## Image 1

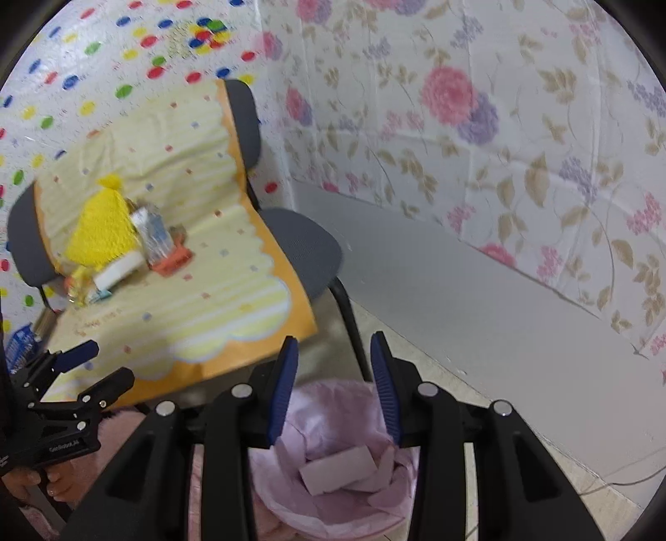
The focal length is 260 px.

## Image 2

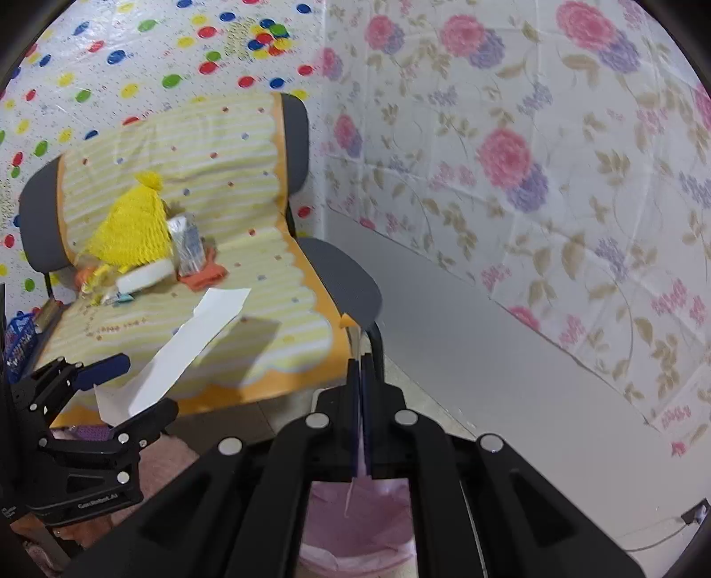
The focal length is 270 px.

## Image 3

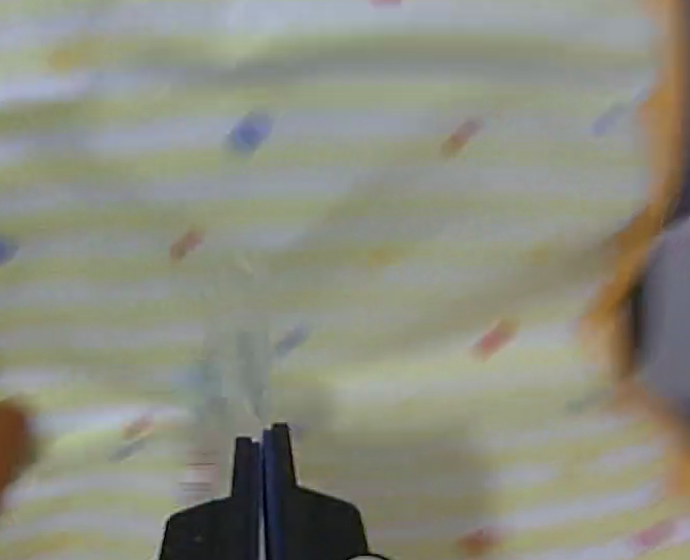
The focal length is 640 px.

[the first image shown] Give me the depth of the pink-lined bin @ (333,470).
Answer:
34.2 centimeters.
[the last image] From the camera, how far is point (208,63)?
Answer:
26.5 centimeters.
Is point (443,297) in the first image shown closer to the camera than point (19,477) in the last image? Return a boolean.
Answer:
False
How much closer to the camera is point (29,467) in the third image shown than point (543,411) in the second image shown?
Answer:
16.0 centimeters.
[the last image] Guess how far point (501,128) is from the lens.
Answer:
29.6 centimeters.
